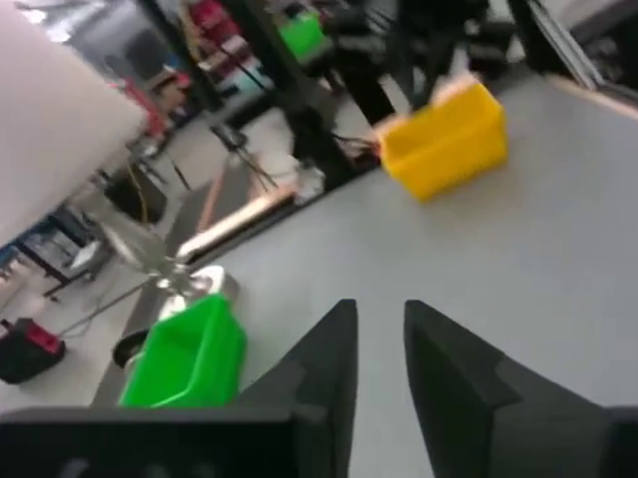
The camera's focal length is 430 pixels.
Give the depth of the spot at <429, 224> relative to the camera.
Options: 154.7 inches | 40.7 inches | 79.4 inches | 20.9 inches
20.9 inches
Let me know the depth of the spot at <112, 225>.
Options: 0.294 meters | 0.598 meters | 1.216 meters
0.598 meters
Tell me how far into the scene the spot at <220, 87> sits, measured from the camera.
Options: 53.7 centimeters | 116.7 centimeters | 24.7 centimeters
116.7 centimeters
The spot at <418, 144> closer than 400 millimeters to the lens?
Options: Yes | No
No
